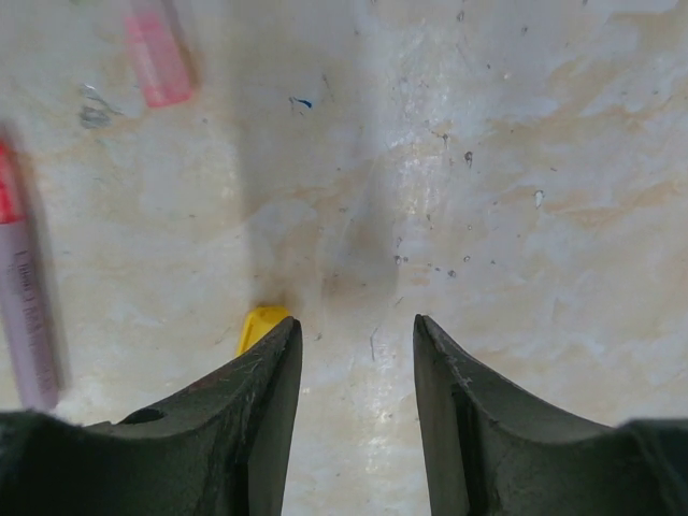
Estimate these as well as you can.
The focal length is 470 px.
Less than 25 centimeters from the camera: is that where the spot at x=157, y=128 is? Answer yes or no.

Yes.

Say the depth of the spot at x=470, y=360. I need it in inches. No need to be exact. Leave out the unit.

4

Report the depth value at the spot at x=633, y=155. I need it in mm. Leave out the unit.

149

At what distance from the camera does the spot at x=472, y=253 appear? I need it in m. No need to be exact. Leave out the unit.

0.16

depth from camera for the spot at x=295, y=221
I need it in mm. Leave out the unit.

153

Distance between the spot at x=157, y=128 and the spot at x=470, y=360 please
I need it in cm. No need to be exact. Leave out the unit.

11

